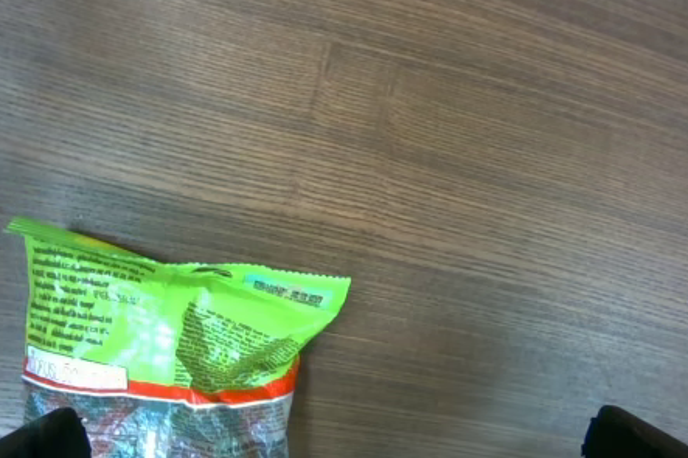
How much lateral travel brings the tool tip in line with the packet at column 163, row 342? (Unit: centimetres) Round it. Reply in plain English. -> The left/right gap between the gripper fingers and the packet at column 163, row 342 measures 7 cm to the left.
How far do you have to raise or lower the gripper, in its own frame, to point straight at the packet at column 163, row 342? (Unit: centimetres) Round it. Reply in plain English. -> For the arm to point straight at the packet at column 163, row 342, its up/down shift in gripper coordinates is 5 cm down.
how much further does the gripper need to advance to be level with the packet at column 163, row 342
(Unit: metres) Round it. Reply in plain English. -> To be level with the packet at column 163, row 342, the gripper must still advance 0.10 m.
